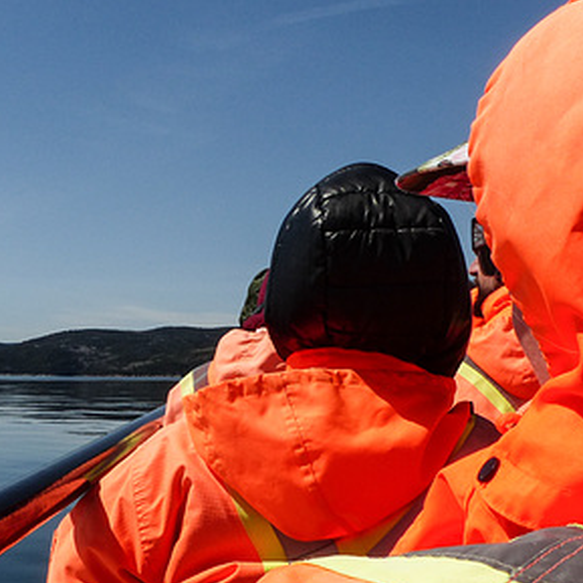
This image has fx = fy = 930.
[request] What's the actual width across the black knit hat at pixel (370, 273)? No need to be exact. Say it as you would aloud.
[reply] Twenty-seven centimetres.
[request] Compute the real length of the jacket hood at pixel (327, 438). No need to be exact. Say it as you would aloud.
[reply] Thirty-two centimetres.
